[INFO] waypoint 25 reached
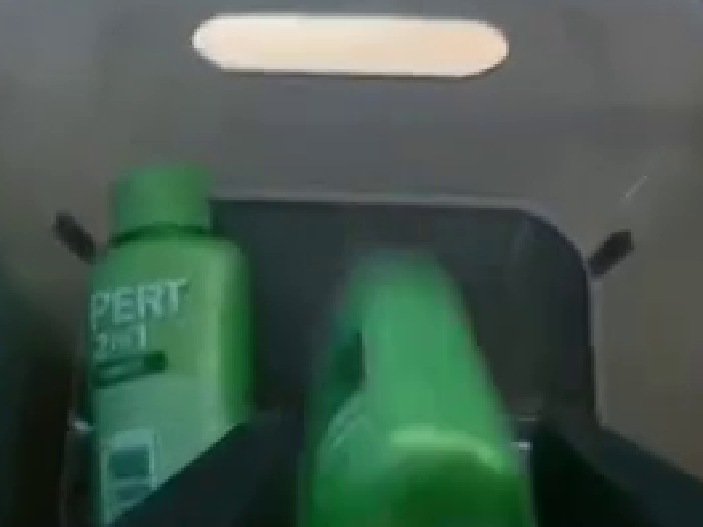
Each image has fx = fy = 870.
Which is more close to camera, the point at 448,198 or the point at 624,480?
The point at 624,480
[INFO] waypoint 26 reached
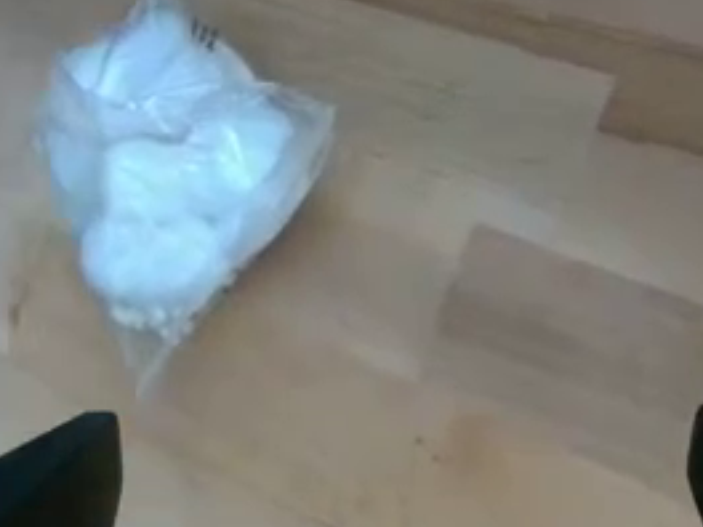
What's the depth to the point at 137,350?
249 millimetres
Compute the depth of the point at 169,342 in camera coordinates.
231 millimetres
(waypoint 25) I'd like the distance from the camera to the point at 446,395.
98 millimetres
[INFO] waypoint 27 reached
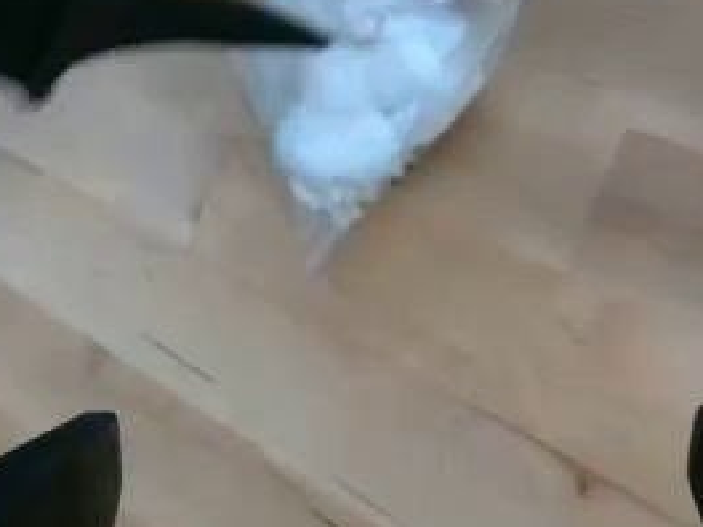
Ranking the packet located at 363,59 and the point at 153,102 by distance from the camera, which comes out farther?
The point at 153,102
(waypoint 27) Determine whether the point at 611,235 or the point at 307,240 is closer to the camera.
The point at 611,235
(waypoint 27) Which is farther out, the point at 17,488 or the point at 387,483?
The point at 387,483
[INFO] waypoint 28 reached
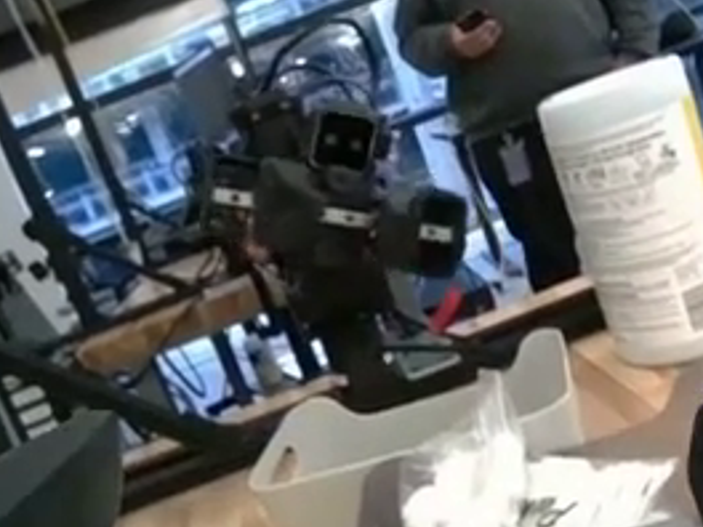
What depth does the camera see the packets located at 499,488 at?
412 millimetres
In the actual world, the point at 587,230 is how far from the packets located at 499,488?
294 millimetres
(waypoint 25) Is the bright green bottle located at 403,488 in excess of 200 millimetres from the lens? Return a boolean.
False
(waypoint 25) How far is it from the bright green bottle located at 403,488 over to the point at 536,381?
121 millimetres
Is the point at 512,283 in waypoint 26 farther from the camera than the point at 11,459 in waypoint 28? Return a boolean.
True
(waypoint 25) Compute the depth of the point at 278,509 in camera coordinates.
91 millimetres
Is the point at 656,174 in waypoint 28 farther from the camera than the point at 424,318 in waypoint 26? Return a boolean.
True
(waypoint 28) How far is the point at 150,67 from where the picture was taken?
4326 millimetres
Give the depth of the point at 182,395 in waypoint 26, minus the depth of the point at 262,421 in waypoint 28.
-557 millimetres
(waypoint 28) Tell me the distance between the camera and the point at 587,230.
652 millimetres
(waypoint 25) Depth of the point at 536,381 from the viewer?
203 millimetres
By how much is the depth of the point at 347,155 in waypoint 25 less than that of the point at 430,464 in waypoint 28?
232 millimetres
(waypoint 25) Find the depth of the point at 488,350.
204 millimetres
